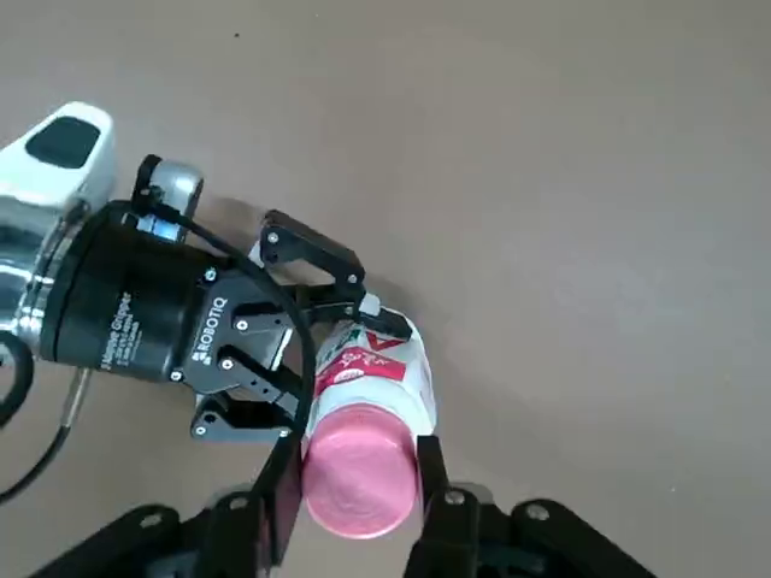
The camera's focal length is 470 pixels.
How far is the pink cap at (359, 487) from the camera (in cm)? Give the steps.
True size ~ 3.9 cm
Endpoints: (355, 405), (363, 538)
Apparent size = sqrt((363 - 355)**2 + (538 - 405)**2) = 133 px
Depth = focal length * true size / apparent size = 470 * 3.9 / 133 = 13.8 cm
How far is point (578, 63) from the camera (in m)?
0.355
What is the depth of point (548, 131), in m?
0.355
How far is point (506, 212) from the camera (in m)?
0.355
